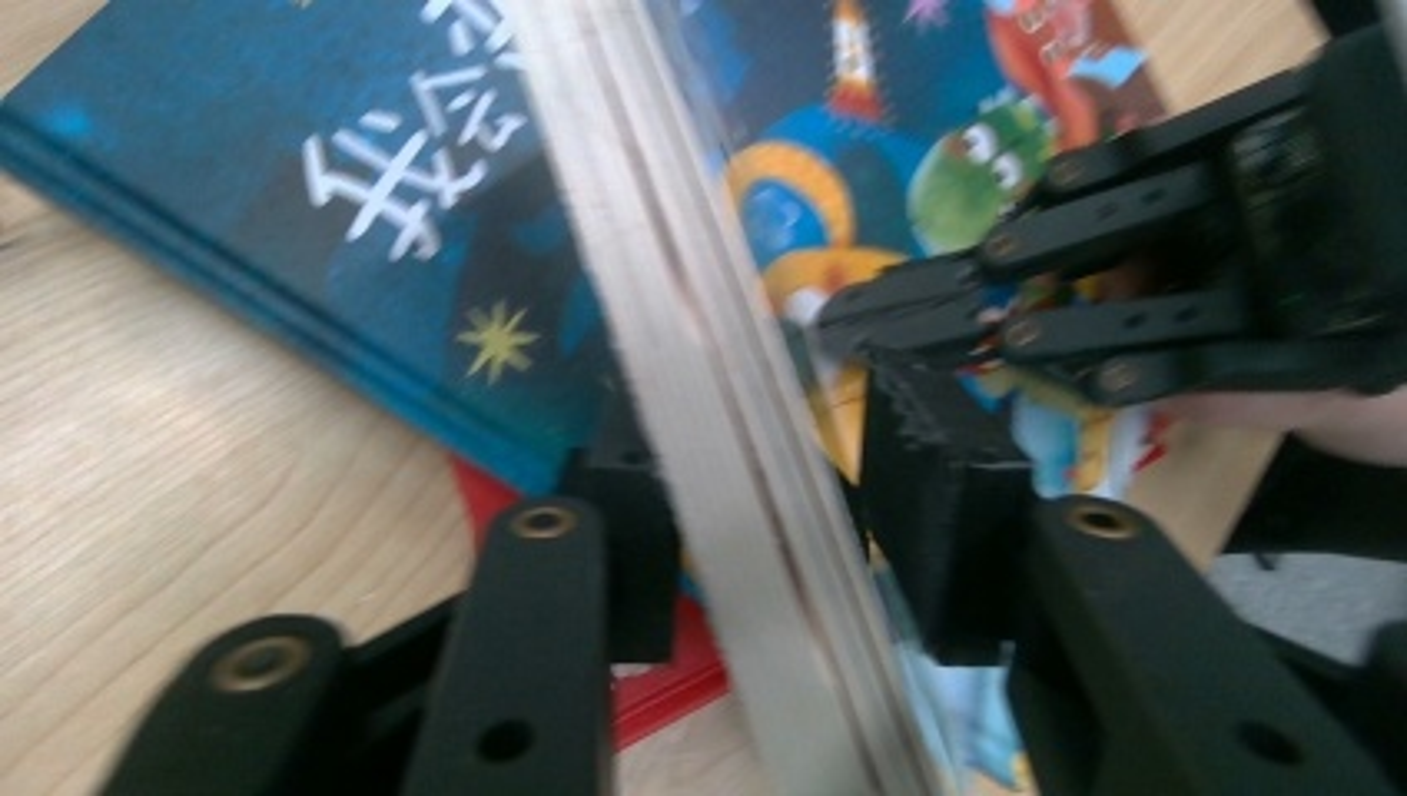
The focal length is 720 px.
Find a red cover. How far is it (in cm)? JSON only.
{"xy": [662, 704], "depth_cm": 18.8}
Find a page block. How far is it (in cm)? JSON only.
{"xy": [715, 432], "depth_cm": 8.4}
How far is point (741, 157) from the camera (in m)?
0.197
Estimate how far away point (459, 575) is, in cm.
18.3
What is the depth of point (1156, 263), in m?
0.193
